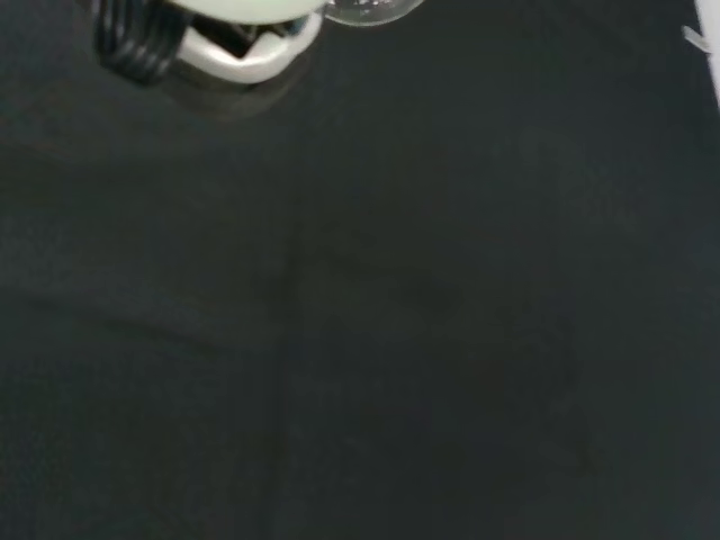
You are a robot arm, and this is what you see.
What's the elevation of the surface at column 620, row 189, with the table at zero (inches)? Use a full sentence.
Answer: Relative to the table, the height of the surface at column 620, row 189 is 0 inches.
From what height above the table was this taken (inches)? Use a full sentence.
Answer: The camera is 13 inches above the table.
